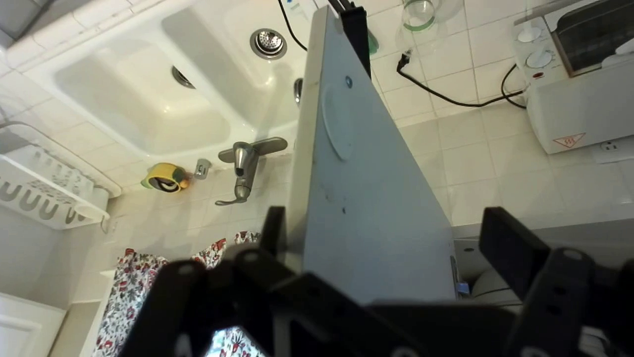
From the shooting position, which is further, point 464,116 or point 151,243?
point 151,243

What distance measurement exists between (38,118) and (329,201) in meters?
1.327

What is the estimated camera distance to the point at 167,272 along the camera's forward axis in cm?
10.5

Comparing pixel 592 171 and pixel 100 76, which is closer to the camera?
pixel 592 171

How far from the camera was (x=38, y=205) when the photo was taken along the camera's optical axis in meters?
1.463

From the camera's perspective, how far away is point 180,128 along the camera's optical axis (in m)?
1.313

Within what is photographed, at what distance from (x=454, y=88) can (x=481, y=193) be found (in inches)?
10.88

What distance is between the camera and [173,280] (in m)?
0.102

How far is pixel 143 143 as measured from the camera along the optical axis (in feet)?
4.145

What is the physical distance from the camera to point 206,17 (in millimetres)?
1011

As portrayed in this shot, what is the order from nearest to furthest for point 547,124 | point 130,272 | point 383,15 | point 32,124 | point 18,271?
point 547,124 < point 383,15 < point 130,272 < point 32,124 < point 18,271

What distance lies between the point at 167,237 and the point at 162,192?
22.4cm

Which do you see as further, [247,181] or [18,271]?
[18,271]

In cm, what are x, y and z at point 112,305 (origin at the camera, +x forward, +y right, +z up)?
(105.9, -59.9, -36.9)

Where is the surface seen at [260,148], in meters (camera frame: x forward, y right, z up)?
(1.180, -0.187, 0.101)

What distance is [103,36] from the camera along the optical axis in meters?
0.890

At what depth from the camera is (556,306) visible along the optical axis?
86mm

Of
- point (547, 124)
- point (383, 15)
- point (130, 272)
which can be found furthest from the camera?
point (130, 272)

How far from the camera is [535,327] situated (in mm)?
77

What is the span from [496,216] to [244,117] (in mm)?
1042

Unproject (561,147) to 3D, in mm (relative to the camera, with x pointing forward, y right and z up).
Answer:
(774, 517, 68)

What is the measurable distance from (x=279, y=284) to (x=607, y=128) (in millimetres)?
863

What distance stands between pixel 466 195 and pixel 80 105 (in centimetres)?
111.9
